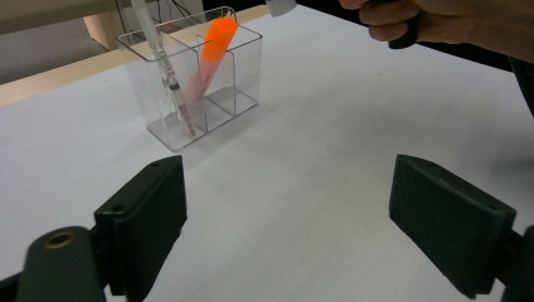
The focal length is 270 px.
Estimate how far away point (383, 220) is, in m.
0.235
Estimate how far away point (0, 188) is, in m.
0.239
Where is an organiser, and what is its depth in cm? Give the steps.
Location: (217, 102)
Edges: (182, 17), (218, 126)
Size in the image = sqrt((218 - 182)^2 + (126 - 17)^2) = 115 px
Physical size ≈ 11.6 cm
Distance from the camera = focal length * physical size / size in the image = 270 * 11.6 / 115 = 27.2 cm
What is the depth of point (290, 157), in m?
0.282
